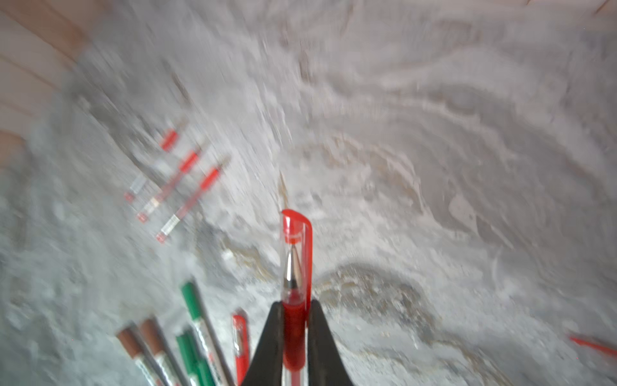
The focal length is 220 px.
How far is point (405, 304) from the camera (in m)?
0.201
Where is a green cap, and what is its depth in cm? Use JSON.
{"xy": [189, 291], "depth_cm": 25.1}
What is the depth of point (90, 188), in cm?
32.4
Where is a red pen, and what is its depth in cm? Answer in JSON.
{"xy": [292, 358], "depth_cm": 8.0}
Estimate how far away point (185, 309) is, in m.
0.249
